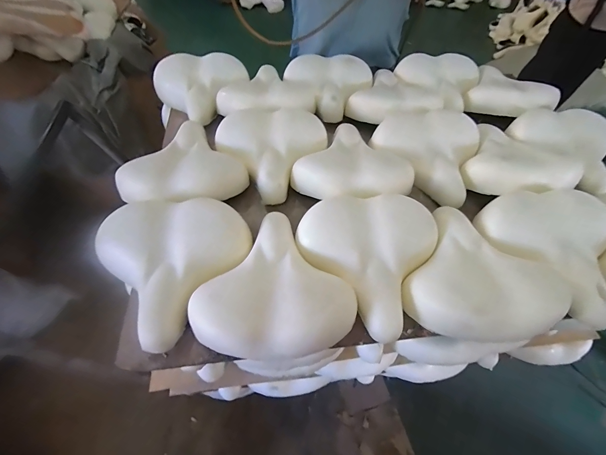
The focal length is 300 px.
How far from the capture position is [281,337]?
0.404m

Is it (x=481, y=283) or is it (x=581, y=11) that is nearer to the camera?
(x=481, y=283)

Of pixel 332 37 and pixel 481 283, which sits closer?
pixel 481 283

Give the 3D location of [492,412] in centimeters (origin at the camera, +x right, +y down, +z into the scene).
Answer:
(65.0, 63.3, 102.7)

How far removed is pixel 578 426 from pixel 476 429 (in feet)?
0.978

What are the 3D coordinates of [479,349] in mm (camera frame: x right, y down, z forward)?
(333, 230, 563)

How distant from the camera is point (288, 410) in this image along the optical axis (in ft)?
3.799

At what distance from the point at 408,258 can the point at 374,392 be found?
35.13 inches

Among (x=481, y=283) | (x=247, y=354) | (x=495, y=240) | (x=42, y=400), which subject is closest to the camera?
(x=247, y=354)

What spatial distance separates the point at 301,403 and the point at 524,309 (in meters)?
0.974

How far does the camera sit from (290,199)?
62.5cm

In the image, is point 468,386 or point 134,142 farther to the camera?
point 134,142

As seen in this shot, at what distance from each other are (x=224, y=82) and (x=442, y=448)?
1.393 metres

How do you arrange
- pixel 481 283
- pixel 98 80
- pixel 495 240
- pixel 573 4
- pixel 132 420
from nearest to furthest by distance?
pixel 481 283 < pixel 495 240 < pixel 132 420 < pixel 98 80 < pixel 573 4

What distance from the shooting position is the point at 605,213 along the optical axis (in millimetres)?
547

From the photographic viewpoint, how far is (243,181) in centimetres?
61.6

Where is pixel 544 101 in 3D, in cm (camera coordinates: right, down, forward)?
(61.6, -32.3, 76.6)

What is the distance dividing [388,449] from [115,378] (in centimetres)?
100.8

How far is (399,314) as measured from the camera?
17.81 inches

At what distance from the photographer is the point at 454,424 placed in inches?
42.40

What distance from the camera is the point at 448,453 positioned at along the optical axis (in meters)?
1.053

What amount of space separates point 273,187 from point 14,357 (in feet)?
3.088

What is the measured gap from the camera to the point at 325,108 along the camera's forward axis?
0.770m
